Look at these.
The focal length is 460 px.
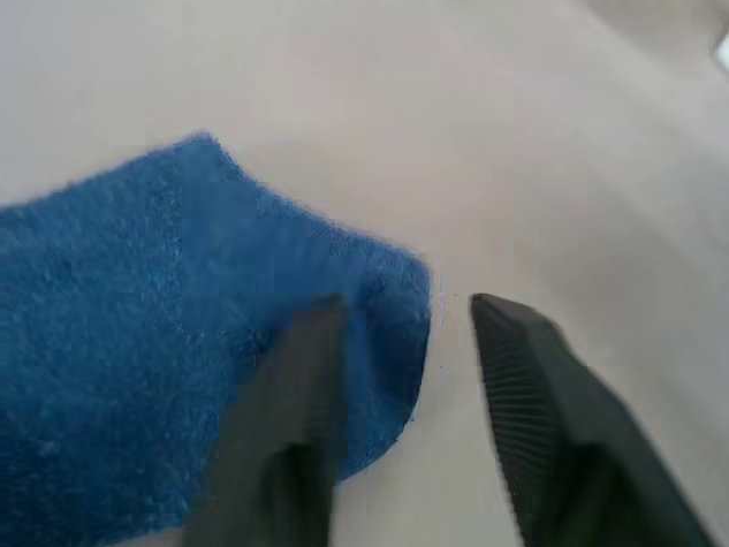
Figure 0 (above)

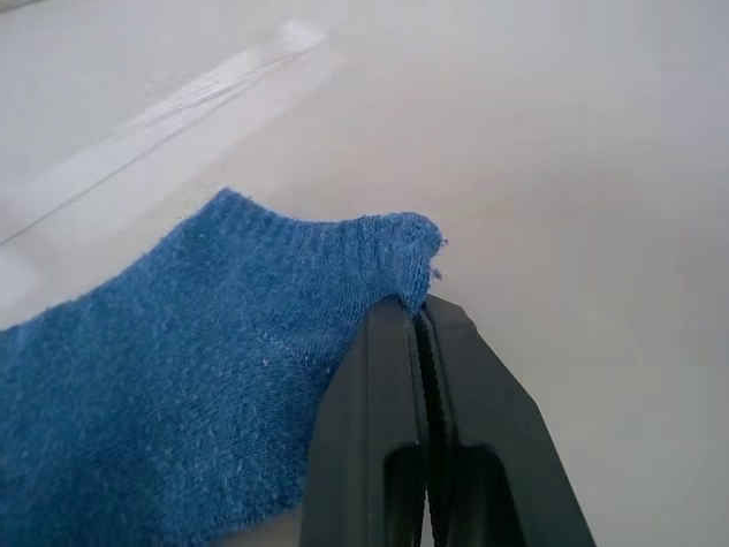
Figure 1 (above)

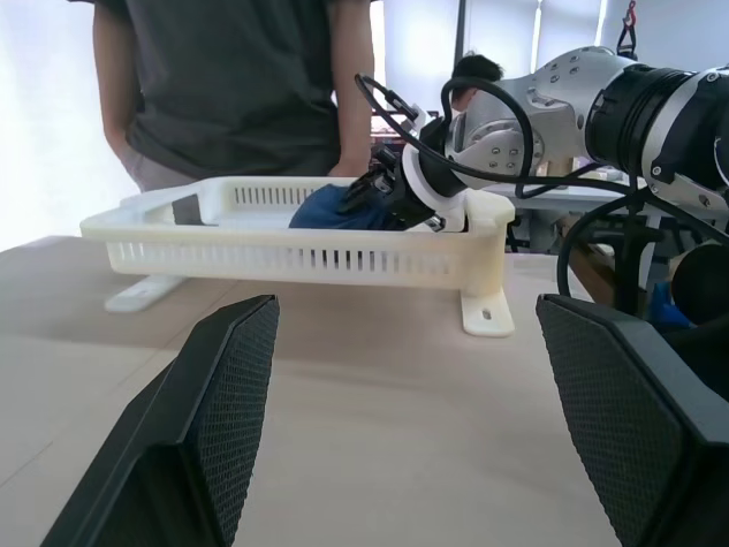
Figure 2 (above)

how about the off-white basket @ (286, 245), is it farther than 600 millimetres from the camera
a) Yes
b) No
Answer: b) No
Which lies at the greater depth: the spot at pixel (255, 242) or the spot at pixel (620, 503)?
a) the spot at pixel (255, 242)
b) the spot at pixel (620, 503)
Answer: a) the spot at pixel (255, 242)
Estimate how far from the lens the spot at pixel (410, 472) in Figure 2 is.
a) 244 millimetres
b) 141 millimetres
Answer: a) 244 millimetres
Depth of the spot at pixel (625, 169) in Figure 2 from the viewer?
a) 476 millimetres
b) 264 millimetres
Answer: b) 264 millimetres
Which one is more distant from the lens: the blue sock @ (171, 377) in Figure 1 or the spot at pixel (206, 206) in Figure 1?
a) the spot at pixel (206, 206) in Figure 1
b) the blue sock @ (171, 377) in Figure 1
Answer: a) the spot at pixel (206, 206) in Figure 1
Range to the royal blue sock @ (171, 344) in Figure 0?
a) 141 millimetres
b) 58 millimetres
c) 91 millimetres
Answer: c) 91 millimetres
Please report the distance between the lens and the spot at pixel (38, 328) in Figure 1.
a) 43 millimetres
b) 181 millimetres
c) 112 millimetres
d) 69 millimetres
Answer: c) 112 millimetres
